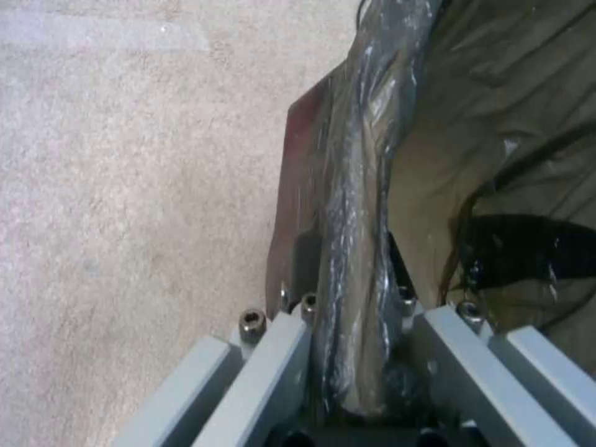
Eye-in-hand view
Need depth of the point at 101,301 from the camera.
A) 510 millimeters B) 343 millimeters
B) 343 millimeters
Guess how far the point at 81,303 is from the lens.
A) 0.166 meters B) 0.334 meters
B) 0.334 meters
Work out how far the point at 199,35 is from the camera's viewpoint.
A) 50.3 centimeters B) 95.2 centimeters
A) 50.3 centimeters
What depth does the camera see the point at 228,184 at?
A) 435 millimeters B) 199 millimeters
A) 435 millimeters
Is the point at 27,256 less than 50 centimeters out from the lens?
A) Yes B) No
A) Yes
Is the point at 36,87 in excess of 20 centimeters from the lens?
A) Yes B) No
A) Yes
